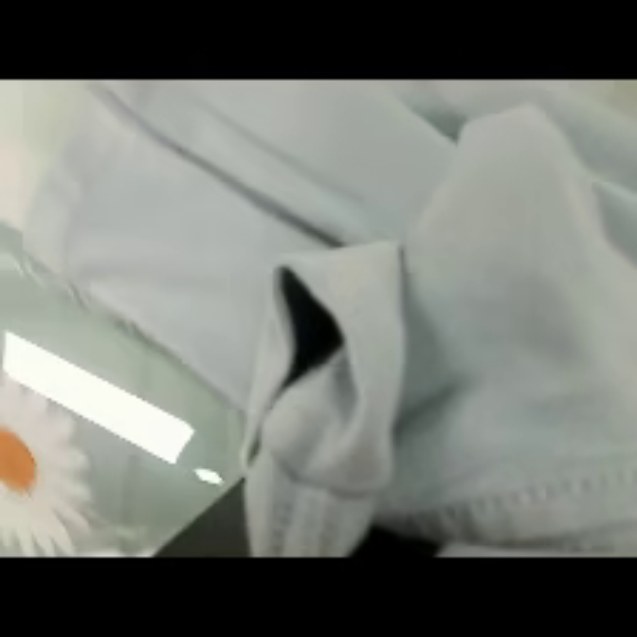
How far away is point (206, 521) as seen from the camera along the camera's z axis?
14.7 cm
